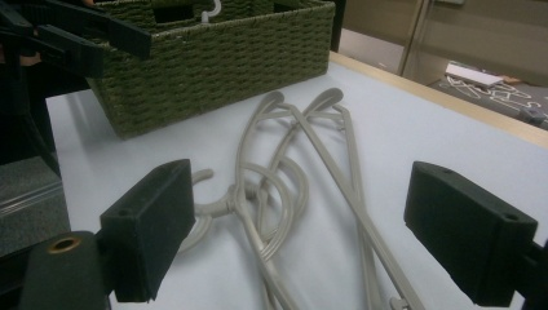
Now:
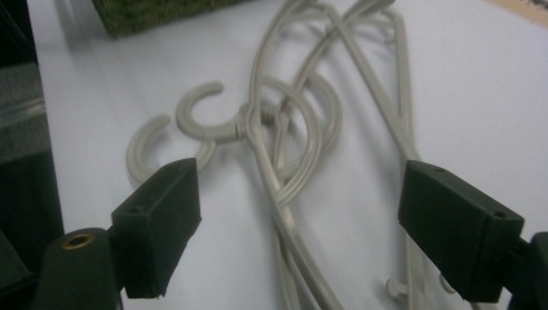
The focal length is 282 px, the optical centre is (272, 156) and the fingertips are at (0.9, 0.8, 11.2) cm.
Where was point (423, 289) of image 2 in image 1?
out of view
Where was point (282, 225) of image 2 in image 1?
[267, 275]
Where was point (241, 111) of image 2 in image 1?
[229, 190]
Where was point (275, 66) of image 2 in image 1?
[254, 153]
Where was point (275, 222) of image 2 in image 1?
[262, 274]
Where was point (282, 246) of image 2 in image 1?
[268, 292]
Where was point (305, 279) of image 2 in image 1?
out of view
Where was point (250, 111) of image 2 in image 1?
[236, 189]
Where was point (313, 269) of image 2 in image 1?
[294, 308]
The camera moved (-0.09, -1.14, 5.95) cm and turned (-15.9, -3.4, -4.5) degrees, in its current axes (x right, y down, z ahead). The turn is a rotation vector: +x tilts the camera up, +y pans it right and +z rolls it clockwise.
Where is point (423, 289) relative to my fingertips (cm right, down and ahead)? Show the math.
In image 1: out of view, so can't triangulate
Estimated depth ≈ 14.6 cm
Right of the camera = (x - centre x) * depth / focal length = (423 - 272) * 14.6 / 282 = 7.8 cm
Down from the camera = (y - centre y) * depth / focal length = (289 - 156) * 14.6 / 282 = 6.9 cm
From the fingertips = (right, down, depth) - fingertips = (7.8, 6.9, 14.6) - (0.9, 0.8, 11.2) = (6.9, 6.1, 3.4) cm
Is that point where the fingertips would close? no
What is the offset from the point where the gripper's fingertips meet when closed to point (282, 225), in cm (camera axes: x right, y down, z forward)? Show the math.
In image 1: (267, 275)
Lens distortion: small
Without the rotation = (267, 275) rotated by (15.9, 3.4, 4.5) degrees = (278, 191)
Shift in y = 191 - 225 = -34 px
Pixels from centre = 191 - 156 = 35 px
Depth = (focal length * move down - pixels from centre * move ahead) / shift = (282 * (-1.14) - 35 * 5.95) / (-34) = (-321.48 - 208.25) / (-34) = -529.73 / (-34) = 15.6 cm
Right of the camera = (x - centre x) * depth / focal length = (282 - 272) * 15.6 / 282 = 0.6 cm
Down from the camera = (y - centre y) * depth / focal length = (225 - 156) * 15.6 / 282 = 3.8 cm
From the fingertips = (right, down, depth) - fingertips = (0.6, 3.8, 15.6) - (0.9, 0.8, 11.2) = (-0.3, 3.0, 4.4) cm
Is that point where the fingertips would close? no
